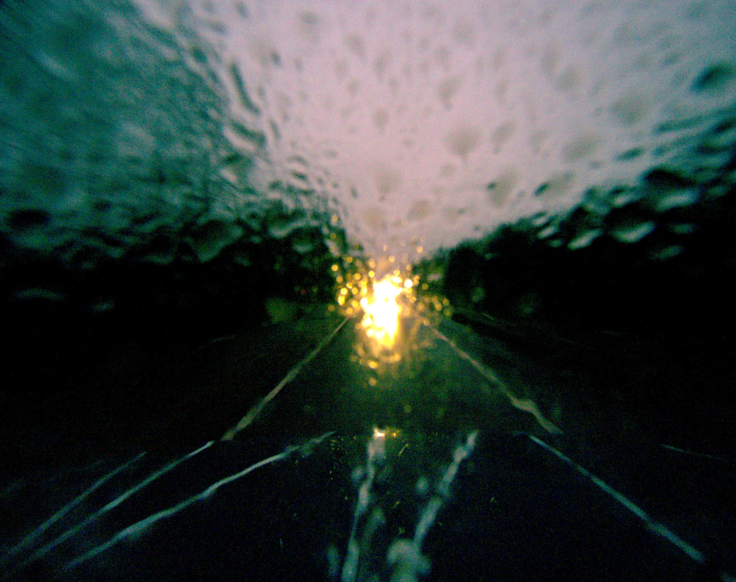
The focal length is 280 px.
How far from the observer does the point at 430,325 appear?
11316mm

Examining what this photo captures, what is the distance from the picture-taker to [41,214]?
8843 millimetres

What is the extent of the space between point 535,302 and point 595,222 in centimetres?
1299

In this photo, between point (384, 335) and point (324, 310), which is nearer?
point (384, 335)

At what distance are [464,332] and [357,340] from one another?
376cm

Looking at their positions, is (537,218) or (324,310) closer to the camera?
(324,310)

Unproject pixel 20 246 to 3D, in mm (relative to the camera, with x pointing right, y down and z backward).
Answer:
(-10719, -1368, -9227)

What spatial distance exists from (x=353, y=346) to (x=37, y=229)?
9577 mm

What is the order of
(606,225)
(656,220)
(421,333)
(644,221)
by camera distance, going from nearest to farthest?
(421,333)
(656,220)
(644,221)
(606,225)

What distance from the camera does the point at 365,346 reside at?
7.78m

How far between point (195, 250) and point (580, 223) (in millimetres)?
28148

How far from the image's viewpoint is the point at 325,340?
29.8 feet

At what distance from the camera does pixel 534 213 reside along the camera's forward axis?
34.0 m

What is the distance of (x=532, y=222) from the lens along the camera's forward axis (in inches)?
1310

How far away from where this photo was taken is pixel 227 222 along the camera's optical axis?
2361 centimetres

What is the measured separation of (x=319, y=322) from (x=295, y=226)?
2799 cm

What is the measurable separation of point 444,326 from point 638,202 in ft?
65.2

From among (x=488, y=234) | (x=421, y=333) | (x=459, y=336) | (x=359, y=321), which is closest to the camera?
(x=459, y=336)

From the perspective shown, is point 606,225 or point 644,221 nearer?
point 644,221

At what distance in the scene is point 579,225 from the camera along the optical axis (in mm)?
21920

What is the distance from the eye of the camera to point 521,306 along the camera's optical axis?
69.2 ft

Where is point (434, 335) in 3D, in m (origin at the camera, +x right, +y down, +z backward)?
(2.18, 1.48, -9.28)

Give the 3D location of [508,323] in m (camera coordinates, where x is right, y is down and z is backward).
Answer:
(6.14, 1.45, -12.17)
